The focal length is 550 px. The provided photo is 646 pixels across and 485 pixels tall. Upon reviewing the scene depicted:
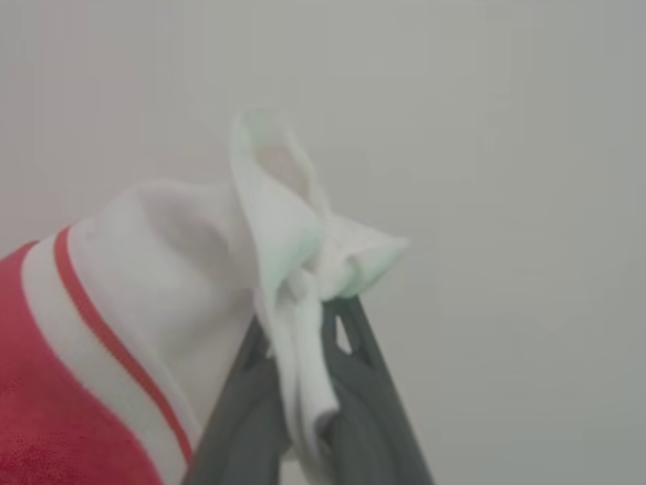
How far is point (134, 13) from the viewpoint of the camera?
0.26 meters

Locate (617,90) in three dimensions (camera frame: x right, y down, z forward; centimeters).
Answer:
(14.0, -7.3, 26.1)

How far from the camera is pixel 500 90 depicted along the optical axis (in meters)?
0.26

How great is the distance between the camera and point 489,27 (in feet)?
0.84

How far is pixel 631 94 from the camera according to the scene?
26.1 cm

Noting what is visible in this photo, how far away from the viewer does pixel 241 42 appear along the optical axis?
262mm

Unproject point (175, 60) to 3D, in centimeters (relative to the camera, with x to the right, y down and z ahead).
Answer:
(-7.4, -9.1, 26.5)

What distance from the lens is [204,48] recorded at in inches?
10.38

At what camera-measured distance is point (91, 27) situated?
10.41 inches

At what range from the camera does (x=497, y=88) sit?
262 mm

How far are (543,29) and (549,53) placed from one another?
0.01 meters

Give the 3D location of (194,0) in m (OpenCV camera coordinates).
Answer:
(-0.065, -0.121, 0.261)

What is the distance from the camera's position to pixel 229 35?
0.26 metres
